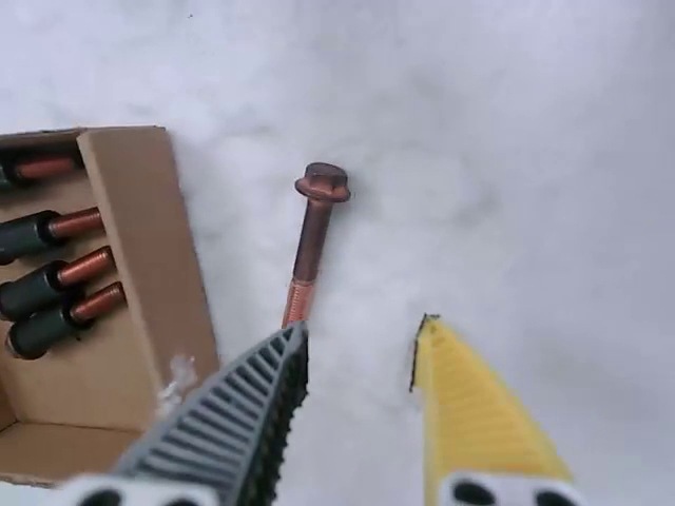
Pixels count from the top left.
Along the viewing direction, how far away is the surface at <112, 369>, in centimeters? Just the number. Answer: 25.4
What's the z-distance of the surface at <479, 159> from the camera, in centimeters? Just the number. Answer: 17.2
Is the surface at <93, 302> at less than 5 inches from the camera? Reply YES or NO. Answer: NO
